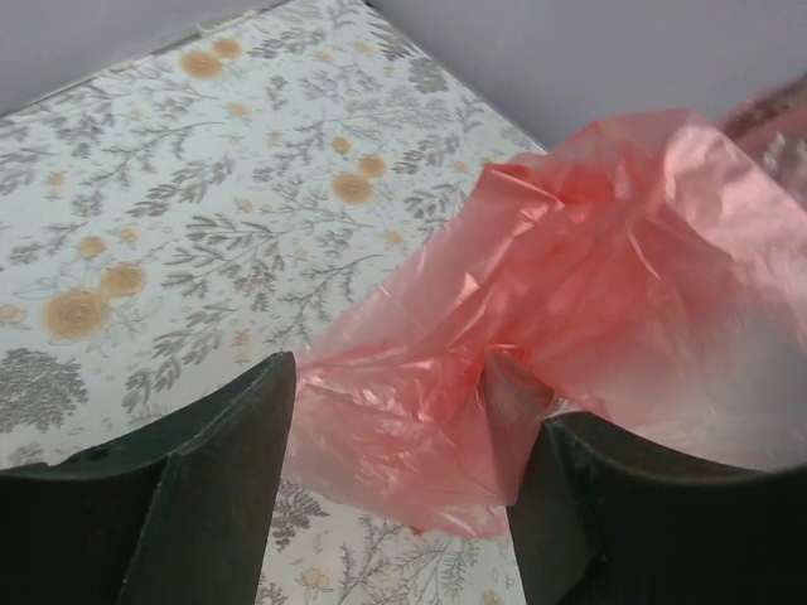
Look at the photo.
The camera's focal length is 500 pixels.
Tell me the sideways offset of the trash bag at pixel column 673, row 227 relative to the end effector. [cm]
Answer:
right 7.4 cm
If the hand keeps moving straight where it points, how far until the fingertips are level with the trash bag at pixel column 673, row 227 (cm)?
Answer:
approx. 1.5 cm
